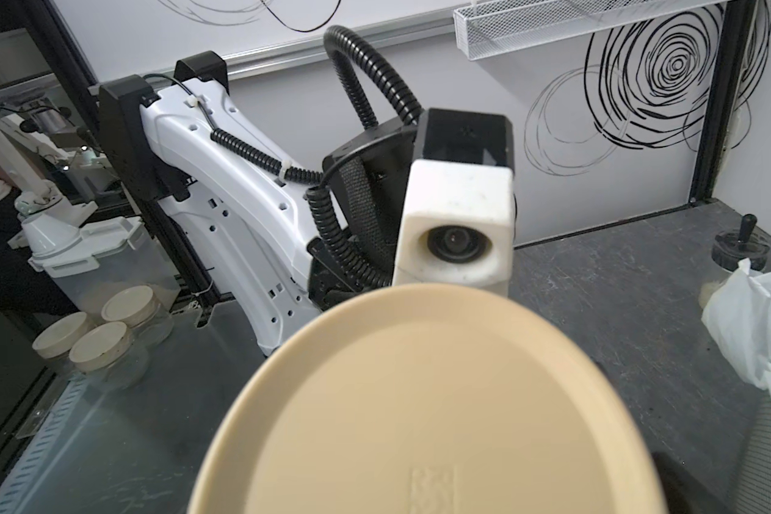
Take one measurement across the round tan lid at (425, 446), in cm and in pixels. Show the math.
Actual span ≈ 7.4 cm
Edge pixels: (210, 446), (643, 446)
Span in the image = 643 - 210 = 433 px
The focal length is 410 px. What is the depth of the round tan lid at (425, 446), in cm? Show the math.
Distance = focal length × actual span / span in the image = 410 × 7.4 / 433 = 7.0 cm
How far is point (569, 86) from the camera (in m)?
0.720
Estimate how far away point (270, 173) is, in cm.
30.2
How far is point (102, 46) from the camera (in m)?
0.577
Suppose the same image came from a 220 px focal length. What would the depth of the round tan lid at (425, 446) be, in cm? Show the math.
Distance = focal length × actual span / span in the image = 220 × 7.4 / 433 = 3.8 cm
